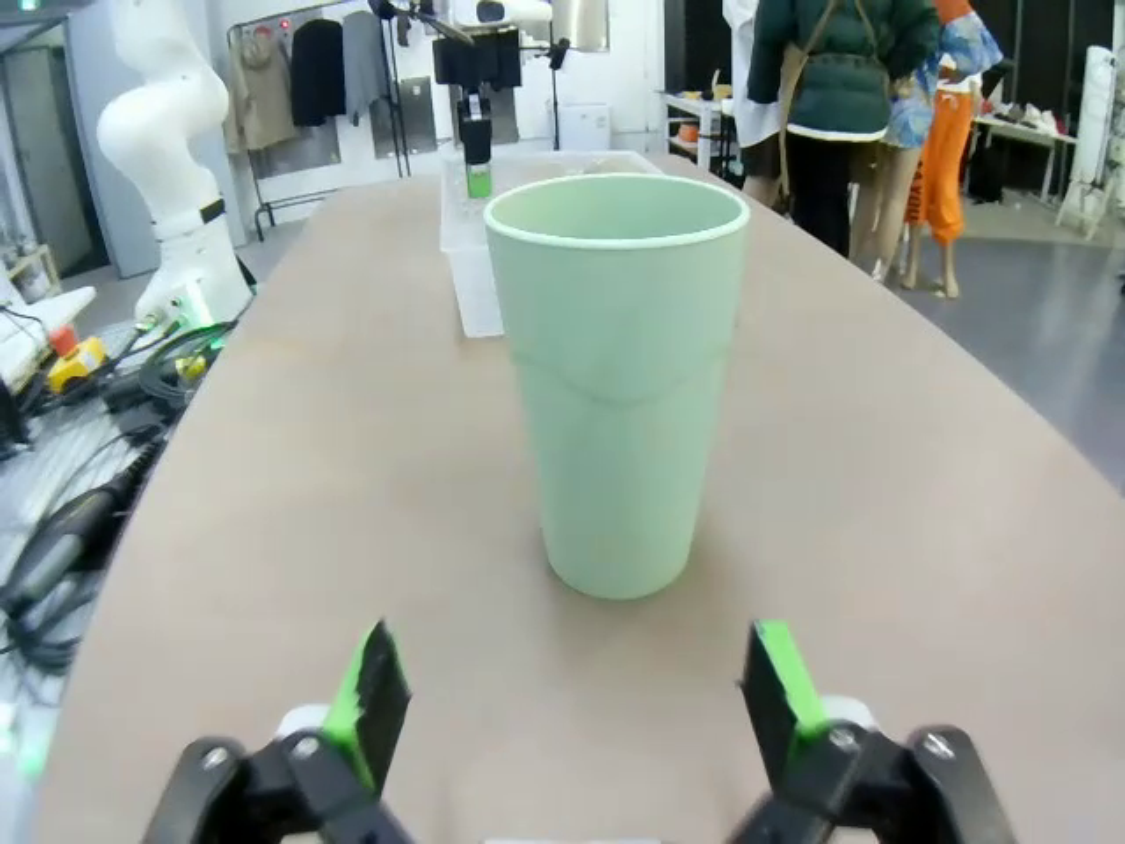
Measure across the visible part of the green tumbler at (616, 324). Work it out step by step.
Physical size ≈ 17.1 cm
Endpoints: (616, 174), (616, 598)
Apparent size = 598 − 174 = 424 px
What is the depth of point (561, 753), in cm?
20.9
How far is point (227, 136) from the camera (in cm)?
308.7
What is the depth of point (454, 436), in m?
0.37
